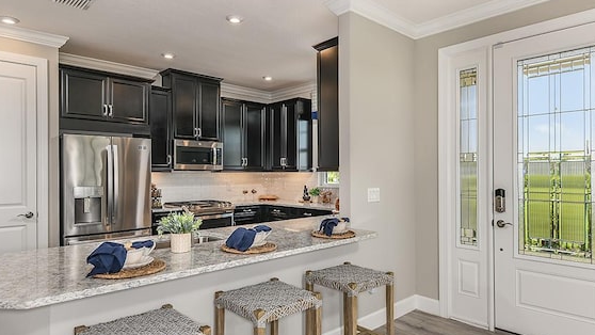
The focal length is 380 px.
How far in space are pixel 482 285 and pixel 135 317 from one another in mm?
2801

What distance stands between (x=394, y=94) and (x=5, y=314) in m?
3.14

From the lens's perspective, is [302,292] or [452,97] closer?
[302,292]

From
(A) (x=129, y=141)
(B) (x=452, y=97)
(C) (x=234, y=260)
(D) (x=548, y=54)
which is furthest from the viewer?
(A) (x=129, y=141)

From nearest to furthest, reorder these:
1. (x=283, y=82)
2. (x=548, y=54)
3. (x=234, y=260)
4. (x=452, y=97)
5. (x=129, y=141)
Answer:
(x=234, y=260) → (x=548, y=54) → (x=452, y=97) → (x=129, y=141) → (x=283, y=82)

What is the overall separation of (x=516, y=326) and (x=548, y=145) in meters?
1.49

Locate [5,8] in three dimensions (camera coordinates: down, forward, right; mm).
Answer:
(-1312, 3185, -2399)

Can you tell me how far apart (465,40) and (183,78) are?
11.3ft

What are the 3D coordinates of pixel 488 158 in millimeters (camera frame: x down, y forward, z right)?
(-78, 3272, 1646)

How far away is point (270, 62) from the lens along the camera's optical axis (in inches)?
189

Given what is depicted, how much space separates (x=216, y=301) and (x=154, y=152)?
122 inches

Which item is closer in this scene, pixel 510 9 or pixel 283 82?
pixel 510 9

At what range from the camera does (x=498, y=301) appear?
3204 millimetres

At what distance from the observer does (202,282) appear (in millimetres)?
2295

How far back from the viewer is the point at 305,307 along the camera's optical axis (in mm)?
2150

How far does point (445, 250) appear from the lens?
355 centimetres

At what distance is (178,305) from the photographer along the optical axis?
219cm

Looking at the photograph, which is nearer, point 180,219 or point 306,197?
point 180,219

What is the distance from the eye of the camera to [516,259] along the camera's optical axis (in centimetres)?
311

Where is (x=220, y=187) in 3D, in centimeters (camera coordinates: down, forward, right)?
(31, 609, -122)

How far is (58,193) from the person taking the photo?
390cm

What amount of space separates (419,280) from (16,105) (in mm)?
4207

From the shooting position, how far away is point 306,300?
2.17 m
